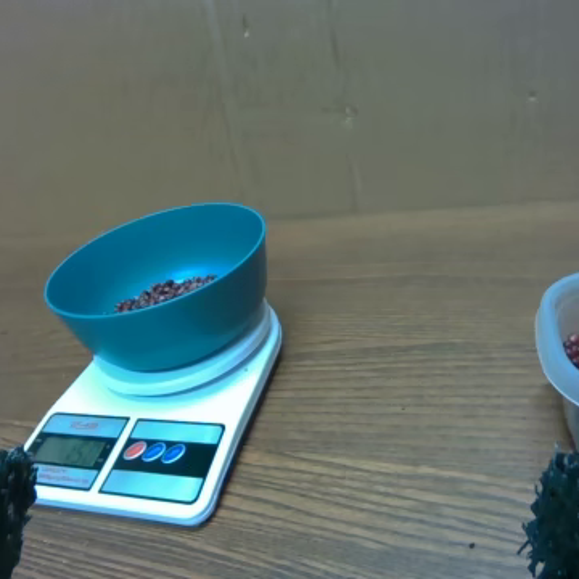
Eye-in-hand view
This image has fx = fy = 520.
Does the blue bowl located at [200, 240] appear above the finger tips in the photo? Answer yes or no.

Yes.

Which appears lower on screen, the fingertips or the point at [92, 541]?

In the photo, the point at [92, 541] appears lower than the fingertips.

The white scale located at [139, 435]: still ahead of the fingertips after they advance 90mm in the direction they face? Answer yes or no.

yes

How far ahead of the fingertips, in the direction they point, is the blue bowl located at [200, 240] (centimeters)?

That'd be 36.7cm.

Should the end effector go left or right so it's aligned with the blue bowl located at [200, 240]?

I'm going with left.

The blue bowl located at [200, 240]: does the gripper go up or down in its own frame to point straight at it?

For pointing at the blue bowl located at [200, 240], the required vertical shift in gripper coordinates is down.

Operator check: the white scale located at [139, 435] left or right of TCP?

Pretty sure it's left.

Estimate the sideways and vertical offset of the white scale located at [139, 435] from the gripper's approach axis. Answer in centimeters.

It's 10.1cm left and 16.2cm down in the gripper's frame.

